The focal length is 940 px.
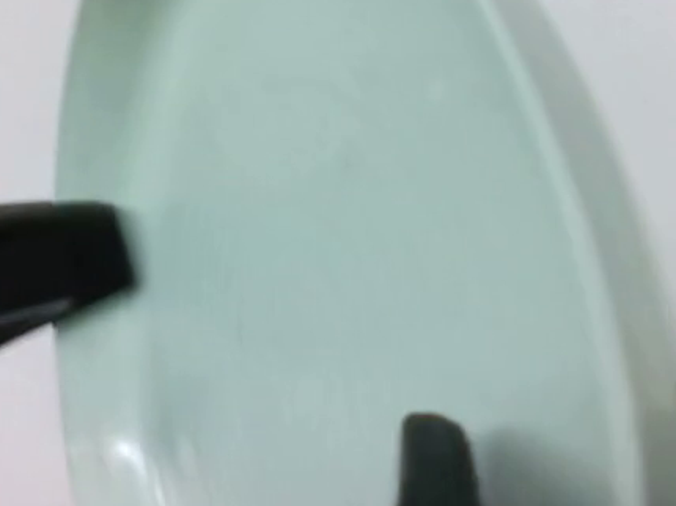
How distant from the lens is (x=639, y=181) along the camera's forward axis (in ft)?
1.700

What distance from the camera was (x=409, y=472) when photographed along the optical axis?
0.332 ft

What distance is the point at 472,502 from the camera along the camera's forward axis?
9.5 centimetres

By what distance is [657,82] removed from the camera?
49.1cm

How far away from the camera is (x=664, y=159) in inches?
20.09

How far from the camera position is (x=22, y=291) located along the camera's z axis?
0.220 meters

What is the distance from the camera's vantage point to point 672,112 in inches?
19.60

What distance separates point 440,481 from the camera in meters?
0.098
